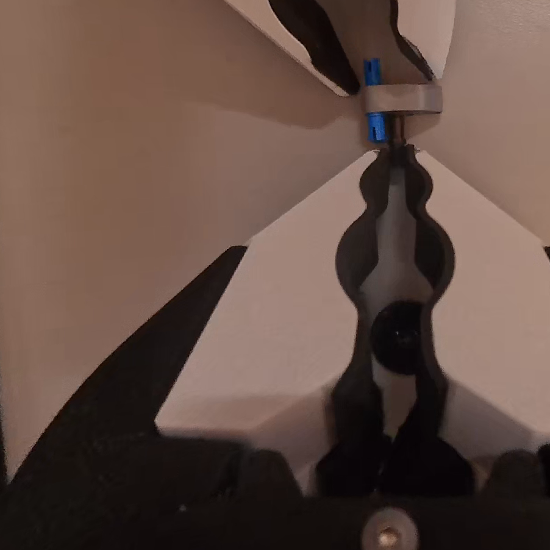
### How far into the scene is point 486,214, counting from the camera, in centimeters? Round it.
9 cm

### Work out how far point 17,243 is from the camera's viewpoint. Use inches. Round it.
8 in

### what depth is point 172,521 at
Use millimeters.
59 mm

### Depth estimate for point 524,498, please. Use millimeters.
55 mm

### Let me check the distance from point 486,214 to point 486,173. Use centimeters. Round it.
5 cm

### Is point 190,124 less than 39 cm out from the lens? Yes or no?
yes

